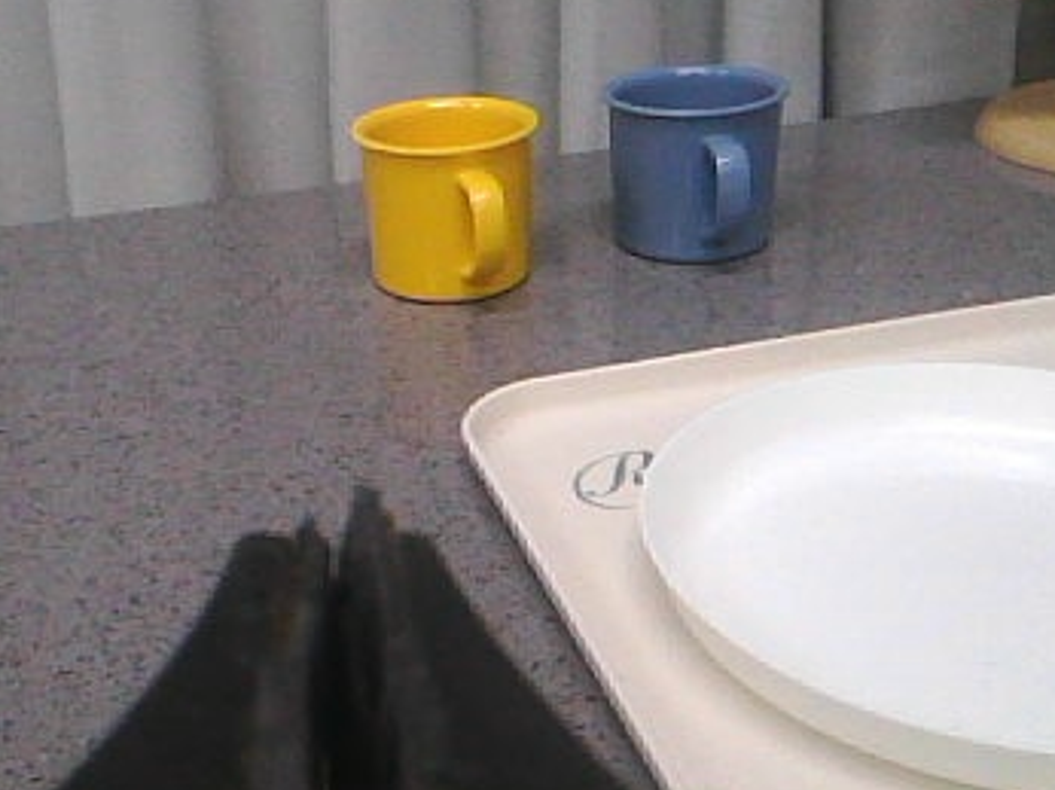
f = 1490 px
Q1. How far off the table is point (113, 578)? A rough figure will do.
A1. 0 cm

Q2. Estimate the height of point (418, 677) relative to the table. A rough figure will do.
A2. 18 cm

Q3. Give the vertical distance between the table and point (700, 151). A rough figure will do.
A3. 5 cm

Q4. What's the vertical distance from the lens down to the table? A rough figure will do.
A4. 24 cm

